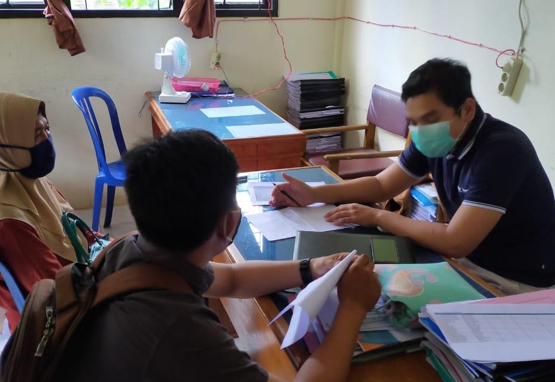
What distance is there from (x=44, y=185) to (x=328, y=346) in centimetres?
121

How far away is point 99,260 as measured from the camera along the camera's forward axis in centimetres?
87

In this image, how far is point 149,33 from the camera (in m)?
3.26

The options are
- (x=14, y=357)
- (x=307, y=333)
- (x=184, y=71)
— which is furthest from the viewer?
(x=184, y=71)

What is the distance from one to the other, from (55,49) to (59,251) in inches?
82.1

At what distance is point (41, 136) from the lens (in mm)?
1538

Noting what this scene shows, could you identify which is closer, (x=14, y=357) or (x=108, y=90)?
(x=14, y=357)

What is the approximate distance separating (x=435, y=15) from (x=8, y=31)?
254 cm

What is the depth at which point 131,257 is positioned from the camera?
81 centimetres

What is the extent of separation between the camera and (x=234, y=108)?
3.06 meters

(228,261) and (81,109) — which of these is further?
(81,109)

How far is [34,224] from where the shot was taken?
55.9 inches

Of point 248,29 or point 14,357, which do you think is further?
point 248,29

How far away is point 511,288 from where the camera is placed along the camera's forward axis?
4.74ft

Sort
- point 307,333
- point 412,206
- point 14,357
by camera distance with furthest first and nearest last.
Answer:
point 412,206, point 307,333, point 14,357

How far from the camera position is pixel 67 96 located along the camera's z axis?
3.23 m

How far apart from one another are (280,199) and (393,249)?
1.39ft

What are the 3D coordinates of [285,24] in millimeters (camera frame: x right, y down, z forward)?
(60, -1199, 3542)

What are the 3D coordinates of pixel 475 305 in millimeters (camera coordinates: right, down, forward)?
(375, 218, 929)

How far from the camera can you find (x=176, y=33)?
3.32 metres

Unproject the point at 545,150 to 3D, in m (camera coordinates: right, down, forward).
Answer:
(1.16, -0.17, 2.13)

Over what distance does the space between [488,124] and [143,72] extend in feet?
8.22

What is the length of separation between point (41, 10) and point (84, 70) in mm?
419
